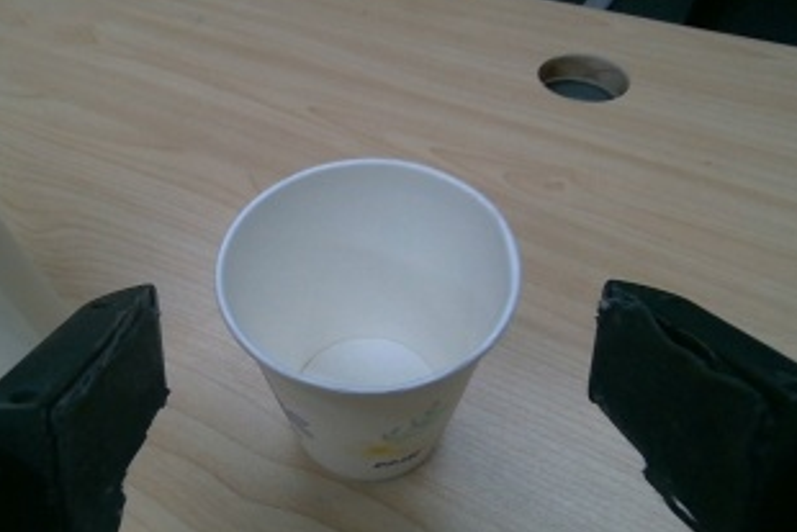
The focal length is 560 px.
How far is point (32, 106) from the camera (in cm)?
33.1
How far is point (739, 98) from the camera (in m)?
0.299
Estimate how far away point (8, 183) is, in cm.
28.7
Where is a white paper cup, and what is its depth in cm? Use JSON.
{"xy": [366, 276], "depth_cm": 18.3}
